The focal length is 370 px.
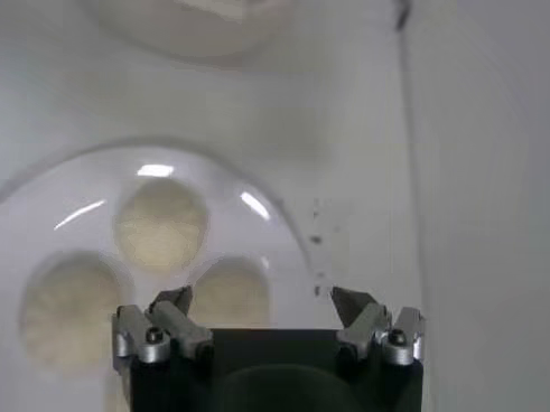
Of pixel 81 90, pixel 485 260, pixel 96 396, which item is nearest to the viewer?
pixel 96 396

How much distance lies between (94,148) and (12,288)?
0.136 m

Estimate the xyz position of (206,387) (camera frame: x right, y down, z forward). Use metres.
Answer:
(-0.024, 0.065, 0.128)

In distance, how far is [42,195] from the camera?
289 millimetres

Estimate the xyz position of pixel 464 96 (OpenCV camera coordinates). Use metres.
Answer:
(0.232, -0.134, 0.470)

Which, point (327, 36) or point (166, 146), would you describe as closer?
point (166, 146)

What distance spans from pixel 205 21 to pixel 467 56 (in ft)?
1.066

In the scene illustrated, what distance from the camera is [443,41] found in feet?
1.600

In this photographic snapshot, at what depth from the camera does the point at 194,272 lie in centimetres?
33.9

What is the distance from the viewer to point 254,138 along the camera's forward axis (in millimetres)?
383

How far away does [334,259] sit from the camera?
15.40 inches

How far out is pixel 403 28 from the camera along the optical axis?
1.539ft

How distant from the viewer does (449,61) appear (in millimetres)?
487

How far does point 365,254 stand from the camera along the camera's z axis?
0.409 meters

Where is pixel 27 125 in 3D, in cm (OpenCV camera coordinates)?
(-22.3, -7.2, 31.1)

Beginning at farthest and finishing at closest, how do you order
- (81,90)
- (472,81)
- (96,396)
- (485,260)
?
(472,81)
(485,260)
(81,90)
(96,396)

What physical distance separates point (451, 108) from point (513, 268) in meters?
0.207

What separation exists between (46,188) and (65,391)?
0.547 feet

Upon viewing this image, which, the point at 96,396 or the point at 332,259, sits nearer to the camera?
the point at 96,396

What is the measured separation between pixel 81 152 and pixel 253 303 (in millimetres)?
215

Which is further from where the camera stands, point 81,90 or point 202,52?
point 202,52

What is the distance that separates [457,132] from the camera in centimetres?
47.3

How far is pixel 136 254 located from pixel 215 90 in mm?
184
